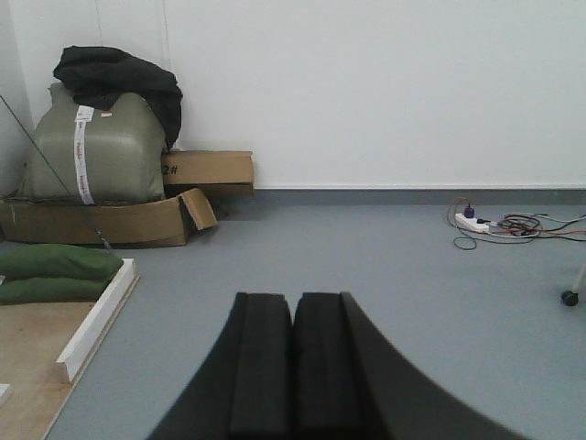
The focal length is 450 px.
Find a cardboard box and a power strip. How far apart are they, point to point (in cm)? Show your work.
Cardboard box: pixel (221, 173), depth ≈ 236.7 cm
Power strip: pixel (467, 224), depth ≈ 243.0 cm
Gap across the image ≈ 132.8 cm
Depth gap = 243.0 - 236.7 = 6.3 cm
Distance = √(gap across the image² + depth gap²) = √(132.8² + 6.3²) = 132.9 cm
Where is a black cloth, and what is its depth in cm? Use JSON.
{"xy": [98, 72], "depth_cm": 217.1}
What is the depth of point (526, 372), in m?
1.413
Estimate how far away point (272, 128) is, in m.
2.575
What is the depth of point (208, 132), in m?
2.585
